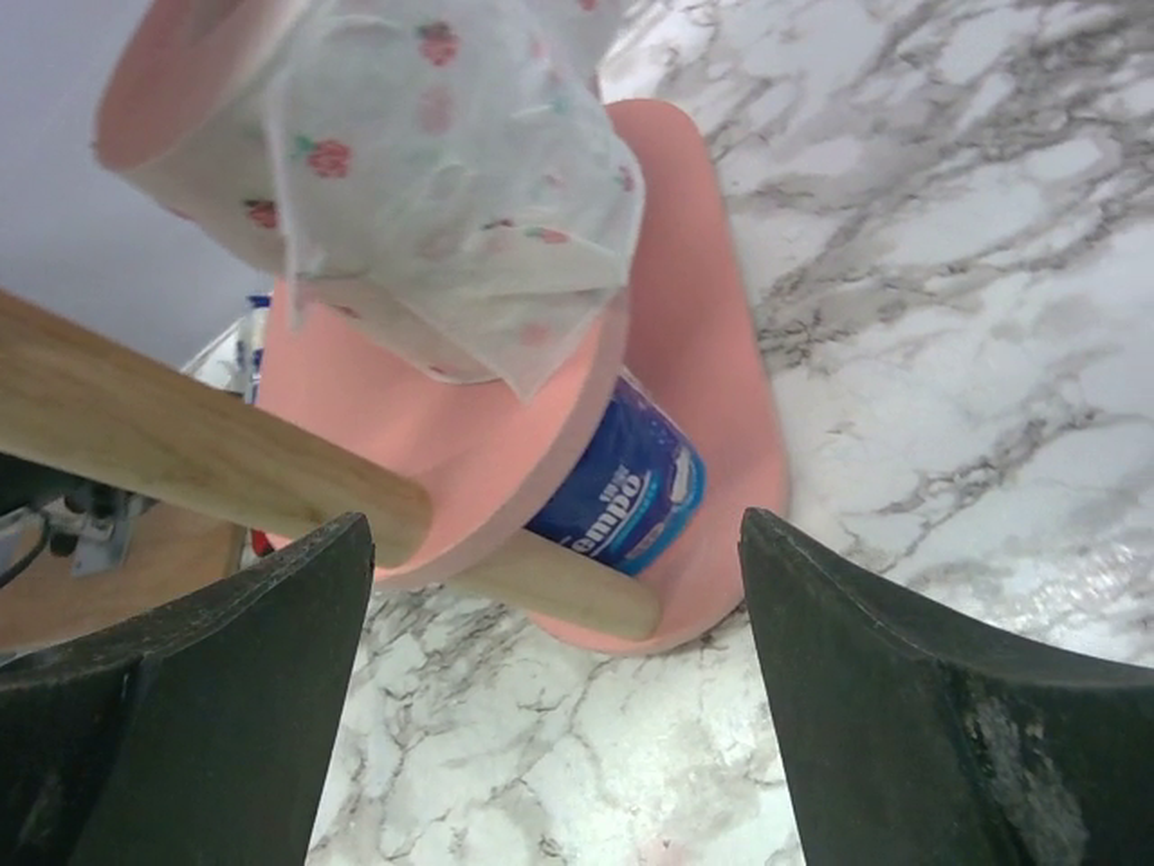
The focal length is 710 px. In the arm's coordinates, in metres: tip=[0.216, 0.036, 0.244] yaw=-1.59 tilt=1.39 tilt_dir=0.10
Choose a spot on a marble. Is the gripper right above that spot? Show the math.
Marble: pixel (934, 163)
Where the gripper would land: (847, 674)
Error right in the image ~ 0.098 m
Error up in the image ~ 0.268 m
Image right, in the arm's axes = (cos(yaw), sin(yaw)) = (cos(-1.59), sin(-1.59)) = (-0.019, -1.000)
Image up, in the arm's axes = (-sin(yaw), cos(yaw)) = (1.000, -0.019)
Move = error right * image right + error up * image up = 0.098 * (-0.019, -1.000) + 0.268 * (1.000, -0.019) = (0.266, -0.103) m
New position = tip + move = (0.216, 0.036) + (0.266, -0.103) = (0.482, -0.067) m
Distance to move = sqrt(0.266**2 + (-0.103)**2) = 0.285 m
Lined up (within 0.02 m)? 0.285 >= 0.02, so no
